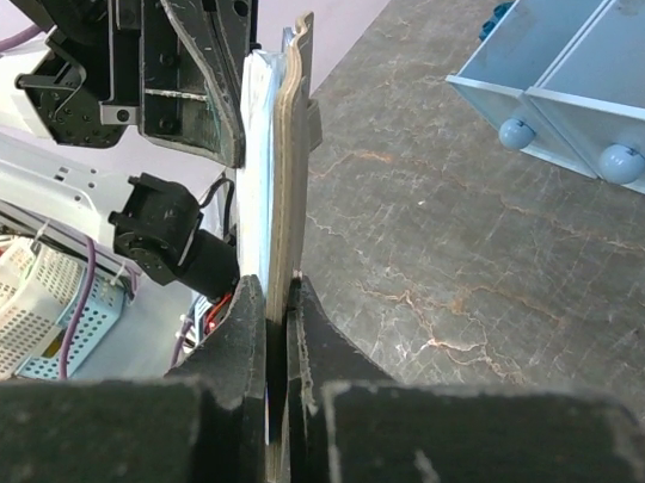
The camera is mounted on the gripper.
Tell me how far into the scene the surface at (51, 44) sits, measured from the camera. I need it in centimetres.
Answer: Roughly 30.5 cm
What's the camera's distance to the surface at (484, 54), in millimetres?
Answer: Roughly 323 mm
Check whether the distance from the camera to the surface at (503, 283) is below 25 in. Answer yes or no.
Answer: Yes
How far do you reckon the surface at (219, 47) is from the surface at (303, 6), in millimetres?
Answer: Roughly 576 mm
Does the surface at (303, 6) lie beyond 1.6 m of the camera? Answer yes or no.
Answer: No
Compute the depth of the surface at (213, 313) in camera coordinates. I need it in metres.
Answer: Roughly 0.546 m
